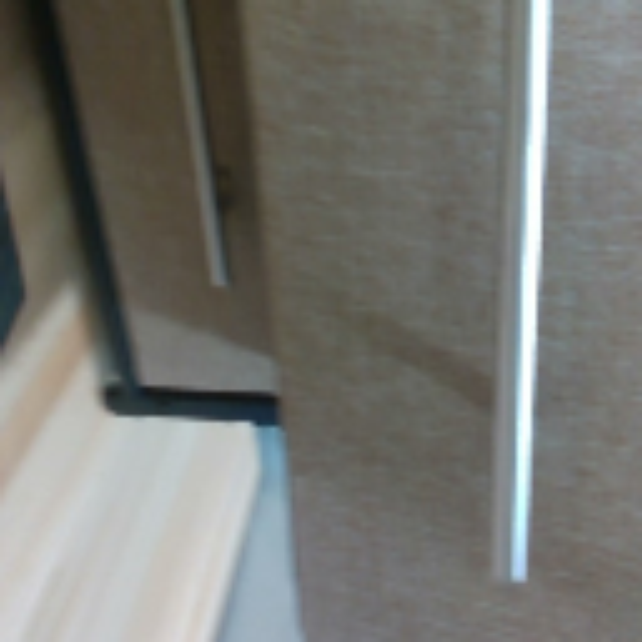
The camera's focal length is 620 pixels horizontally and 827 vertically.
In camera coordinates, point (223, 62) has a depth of 39.4 cm.
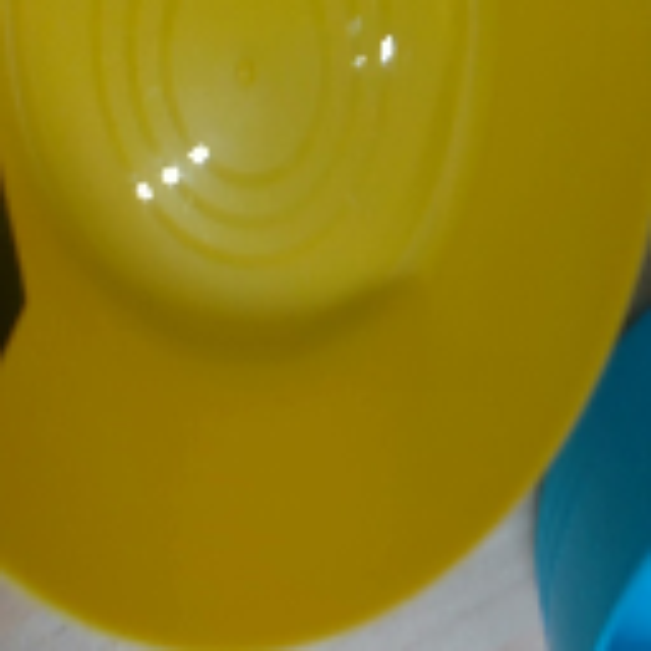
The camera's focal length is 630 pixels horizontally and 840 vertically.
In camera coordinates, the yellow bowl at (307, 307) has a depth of 13.1 cm.
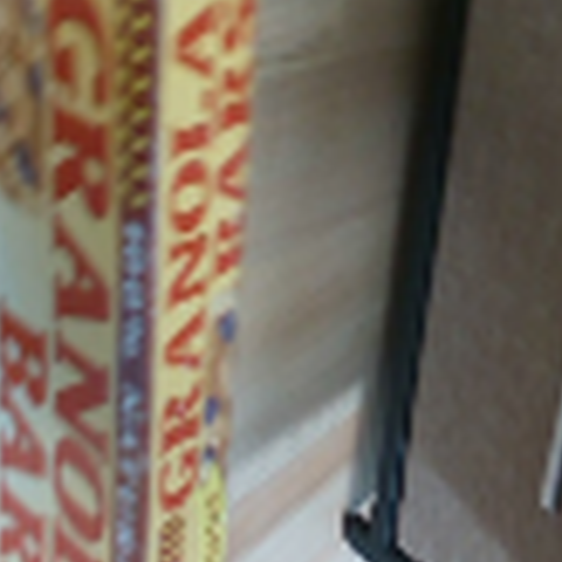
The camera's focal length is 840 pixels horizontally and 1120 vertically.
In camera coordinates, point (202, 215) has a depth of 21.9 cm.
